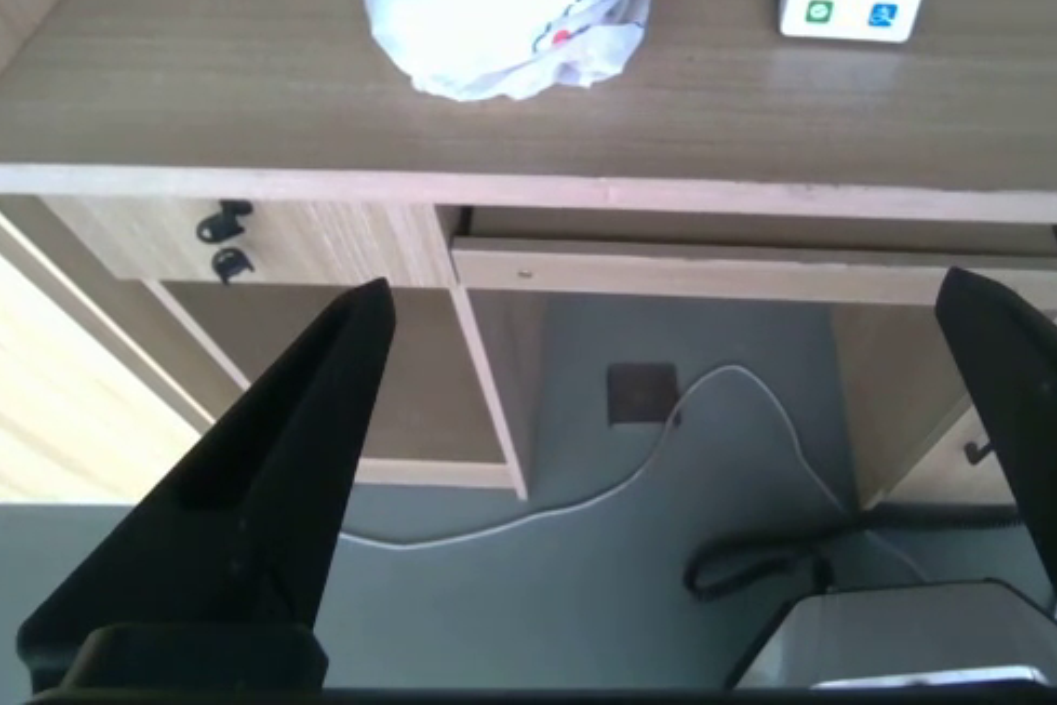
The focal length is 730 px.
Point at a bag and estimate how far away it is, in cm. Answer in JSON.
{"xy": [487, 5], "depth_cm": 45.9}
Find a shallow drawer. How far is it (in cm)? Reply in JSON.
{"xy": [770, 269], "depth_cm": 56.5}
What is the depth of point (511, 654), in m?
0.987
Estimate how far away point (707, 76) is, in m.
0.523
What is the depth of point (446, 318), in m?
1.131
